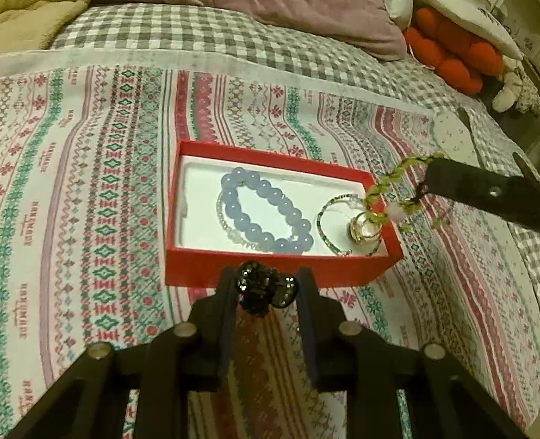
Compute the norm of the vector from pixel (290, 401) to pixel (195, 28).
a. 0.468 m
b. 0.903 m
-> a. 0.468 m
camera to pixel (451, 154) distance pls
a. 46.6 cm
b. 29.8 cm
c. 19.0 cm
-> a. 46.6 cm
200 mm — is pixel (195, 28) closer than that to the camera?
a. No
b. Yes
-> a. No
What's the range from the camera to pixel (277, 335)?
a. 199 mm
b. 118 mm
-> a. 199 mm
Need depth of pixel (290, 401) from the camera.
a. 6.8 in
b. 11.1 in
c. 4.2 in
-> a. 6.8 in
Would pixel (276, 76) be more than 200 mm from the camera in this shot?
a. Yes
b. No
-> a. Yes
